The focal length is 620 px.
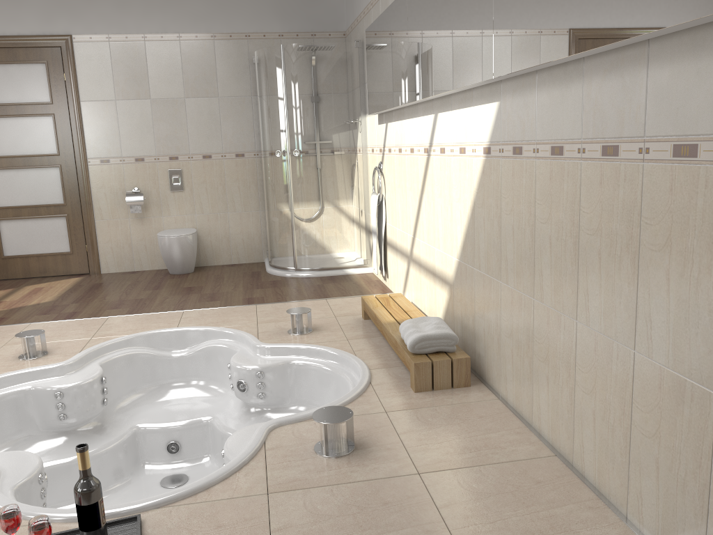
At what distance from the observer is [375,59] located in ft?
13.8

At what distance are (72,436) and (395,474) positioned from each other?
201 cm

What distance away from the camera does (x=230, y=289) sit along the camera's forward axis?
4919 mm

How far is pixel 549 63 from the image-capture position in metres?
1.89

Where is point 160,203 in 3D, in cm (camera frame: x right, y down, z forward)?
(-184, -60, 579)

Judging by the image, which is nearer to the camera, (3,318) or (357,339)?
(357,339)

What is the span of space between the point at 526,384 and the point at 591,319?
22.8 inches

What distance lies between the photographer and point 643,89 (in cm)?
155

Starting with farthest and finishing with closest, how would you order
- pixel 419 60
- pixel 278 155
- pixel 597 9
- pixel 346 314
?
pixel 278 155 > pixel 346 314 > pixel 419 60 > pixel 597 9

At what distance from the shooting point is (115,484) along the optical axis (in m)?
3.24

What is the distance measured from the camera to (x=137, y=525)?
1.77 meters

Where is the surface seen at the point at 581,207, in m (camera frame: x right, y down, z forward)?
(0.69, -0.18, 1.89)

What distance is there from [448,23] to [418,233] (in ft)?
4.46

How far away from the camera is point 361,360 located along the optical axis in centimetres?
311

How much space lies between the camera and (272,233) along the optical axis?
17.8ft

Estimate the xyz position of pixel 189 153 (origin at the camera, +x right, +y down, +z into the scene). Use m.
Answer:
(-1.55, -1.06, 5.75)

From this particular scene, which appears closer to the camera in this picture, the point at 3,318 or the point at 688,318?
the point at 688,318

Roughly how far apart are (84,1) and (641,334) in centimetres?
547

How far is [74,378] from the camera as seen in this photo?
322cm

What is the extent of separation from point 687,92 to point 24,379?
10.4 ft

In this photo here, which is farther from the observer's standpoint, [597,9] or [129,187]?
[129,187]

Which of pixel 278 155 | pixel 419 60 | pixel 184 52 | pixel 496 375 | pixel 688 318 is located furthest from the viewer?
pixel 184 52

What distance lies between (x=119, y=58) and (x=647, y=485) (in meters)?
5.39
